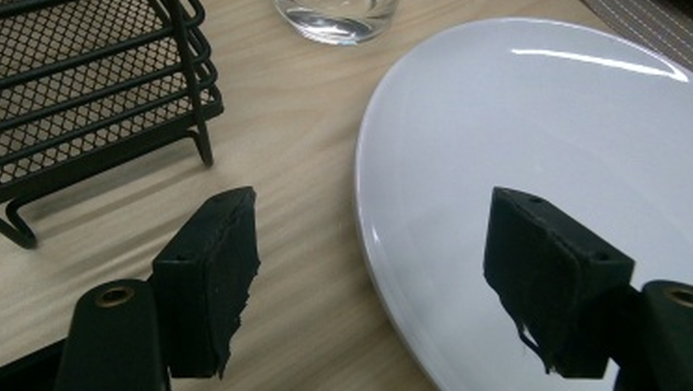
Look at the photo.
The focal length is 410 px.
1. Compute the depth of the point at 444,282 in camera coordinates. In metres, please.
0.137 m
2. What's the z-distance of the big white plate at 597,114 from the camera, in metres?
0.196 m
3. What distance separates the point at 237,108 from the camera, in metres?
0.171 m
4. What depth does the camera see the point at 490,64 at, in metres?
0.191 m
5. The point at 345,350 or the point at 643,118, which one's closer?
the point at 345,350
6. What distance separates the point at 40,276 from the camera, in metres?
0.127 m
